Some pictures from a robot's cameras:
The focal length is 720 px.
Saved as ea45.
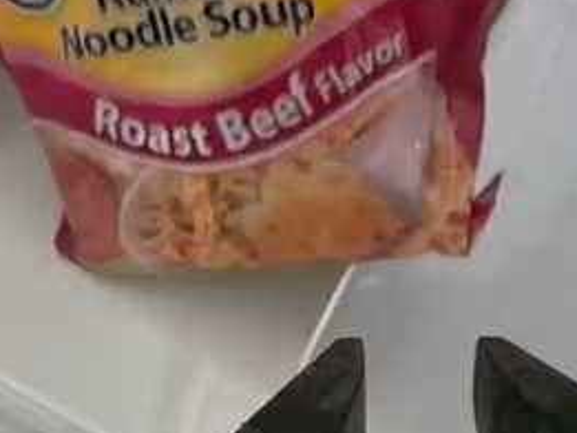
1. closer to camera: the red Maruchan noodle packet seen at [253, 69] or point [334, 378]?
Point [334, 378].
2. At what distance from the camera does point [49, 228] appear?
23.3 cm.
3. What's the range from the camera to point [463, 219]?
18.1 cm.
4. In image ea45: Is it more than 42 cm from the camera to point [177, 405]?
No.
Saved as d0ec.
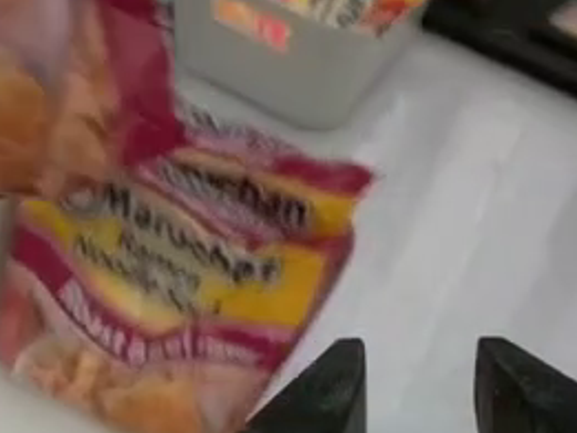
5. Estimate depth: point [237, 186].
24.6 cm.
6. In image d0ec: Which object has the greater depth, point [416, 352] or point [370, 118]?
Point [370, 118].
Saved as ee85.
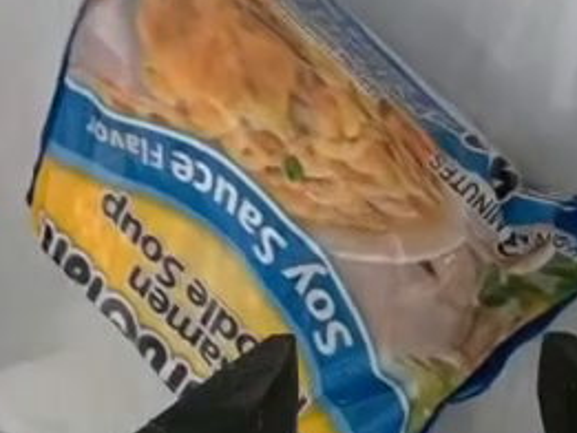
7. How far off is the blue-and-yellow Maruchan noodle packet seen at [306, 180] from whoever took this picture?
13.6 cm.
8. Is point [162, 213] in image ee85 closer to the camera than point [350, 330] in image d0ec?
Yes.
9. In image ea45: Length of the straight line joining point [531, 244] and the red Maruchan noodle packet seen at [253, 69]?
13.5 cm.
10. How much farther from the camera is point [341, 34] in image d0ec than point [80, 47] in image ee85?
26.0 cm.
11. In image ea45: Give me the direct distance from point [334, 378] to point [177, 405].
13.5 cm.
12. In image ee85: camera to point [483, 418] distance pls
15.9 cm.
